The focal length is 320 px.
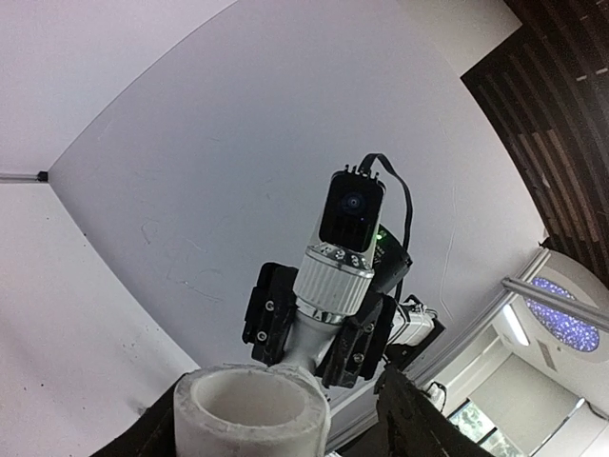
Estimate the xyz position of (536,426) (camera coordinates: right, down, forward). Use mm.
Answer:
(3641, 3085, 3299)

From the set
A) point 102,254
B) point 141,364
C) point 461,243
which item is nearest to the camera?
point 141,364

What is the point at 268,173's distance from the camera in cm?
70.3

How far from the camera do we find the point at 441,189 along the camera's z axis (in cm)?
73.9

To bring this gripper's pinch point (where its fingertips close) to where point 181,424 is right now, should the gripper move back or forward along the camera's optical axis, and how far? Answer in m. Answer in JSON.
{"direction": "back", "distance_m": 0.035}

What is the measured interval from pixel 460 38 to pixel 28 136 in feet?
5.444

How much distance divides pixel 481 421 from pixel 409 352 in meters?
5.477

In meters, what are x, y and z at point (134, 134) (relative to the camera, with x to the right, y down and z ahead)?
(-0.374, -0.204, 0.667)

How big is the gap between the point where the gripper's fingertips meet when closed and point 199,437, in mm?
44

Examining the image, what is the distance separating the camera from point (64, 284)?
47.6 centimetres

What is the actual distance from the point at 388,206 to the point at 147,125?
0.587m

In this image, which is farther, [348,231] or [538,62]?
[538,62]

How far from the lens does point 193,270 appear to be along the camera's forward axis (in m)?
0.708

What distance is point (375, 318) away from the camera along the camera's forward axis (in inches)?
8.38

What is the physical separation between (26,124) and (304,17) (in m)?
0.655

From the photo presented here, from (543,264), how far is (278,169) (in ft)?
2.685

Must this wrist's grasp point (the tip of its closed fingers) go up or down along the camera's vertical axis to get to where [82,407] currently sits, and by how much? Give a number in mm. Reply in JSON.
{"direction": "down", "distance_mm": 202}

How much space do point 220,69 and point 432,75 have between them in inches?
20.37

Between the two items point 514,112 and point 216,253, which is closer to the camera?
point 216,253

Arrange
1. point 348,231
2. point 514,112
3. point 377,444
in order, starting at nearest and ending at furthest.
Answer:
point 348,231
point 377,444
point 514,112

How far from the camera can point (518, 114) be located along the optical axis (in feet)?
5.886

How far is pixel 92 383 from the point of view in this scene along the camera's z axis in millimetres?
381

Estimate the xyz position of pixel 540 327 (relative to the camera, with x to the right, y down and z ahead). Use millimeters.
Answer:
(3080, 1317, 3155)

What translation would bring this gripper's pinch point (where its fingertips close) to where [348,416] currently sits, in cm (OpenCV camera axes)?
(14.3, 48.1, 68.4)

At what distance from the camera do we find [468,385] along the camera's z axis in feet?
15.343

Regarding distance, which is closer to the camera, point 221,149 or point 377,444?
point 221,149

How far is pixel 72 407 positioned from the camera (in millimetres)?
314
